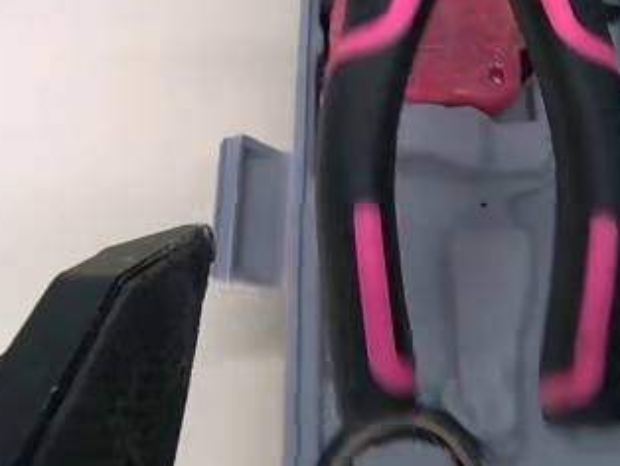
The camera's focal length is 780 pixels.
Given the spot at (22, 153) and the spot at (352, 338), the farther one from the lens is the spot at (22, 153).
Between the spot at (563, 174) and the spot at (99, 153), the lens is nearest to the spot at (563, 174).
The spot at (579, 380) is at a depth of 0.10 m.
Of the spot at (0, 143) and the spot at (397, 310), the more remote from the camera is the spot at (0, 143).
